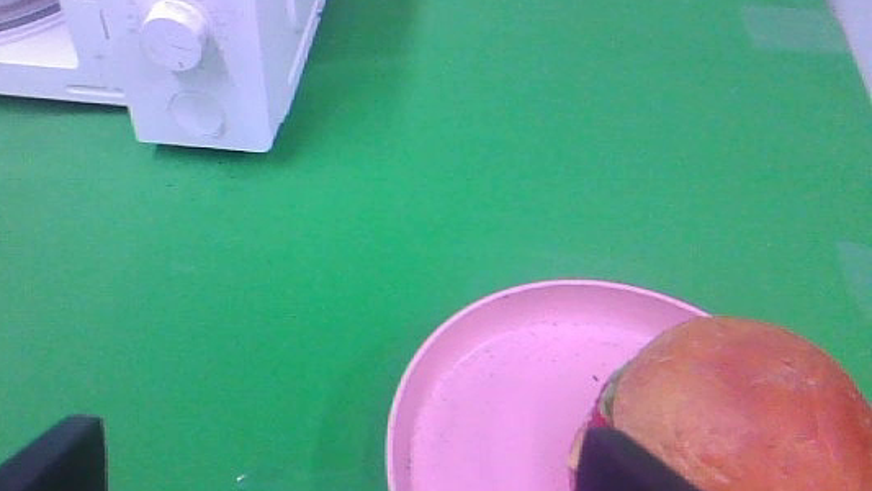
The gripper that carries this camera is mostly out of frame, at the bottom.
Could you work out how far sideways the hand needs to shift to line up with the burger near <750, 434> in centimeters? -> 15.4 to the right
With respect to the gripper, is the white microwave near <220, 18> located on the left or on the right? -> left
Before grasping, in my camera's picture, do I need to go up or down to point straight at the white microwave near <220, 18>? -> up
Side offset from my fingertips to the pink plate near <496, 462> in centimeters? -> 7.8 to the right
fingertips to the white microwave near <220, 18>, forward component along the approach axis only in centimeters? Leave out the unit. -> 37.6
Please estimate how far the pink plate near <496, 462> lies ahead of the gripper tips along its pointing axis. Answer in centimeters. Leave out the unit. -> 24.1
